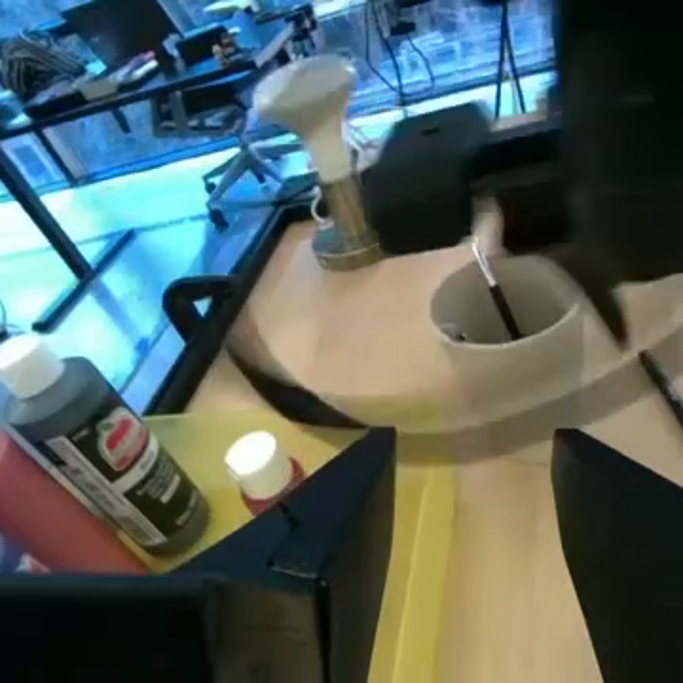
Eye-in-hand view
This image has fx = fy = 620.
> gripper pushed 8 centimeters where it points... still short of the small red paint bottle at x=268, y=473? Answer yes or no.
yes
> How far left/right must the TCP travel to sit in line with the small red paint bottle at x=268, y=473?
left: 8.2 centimeters
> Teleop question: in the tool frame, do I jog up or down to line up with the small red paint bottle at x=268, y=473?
down
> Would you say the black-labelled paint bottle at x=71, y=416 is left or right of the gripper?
left
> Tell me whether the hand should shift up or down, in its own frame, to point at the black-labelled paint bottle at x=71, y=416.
down
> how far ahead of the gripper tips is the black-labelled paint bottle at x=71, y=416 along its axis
18.6 centimeters
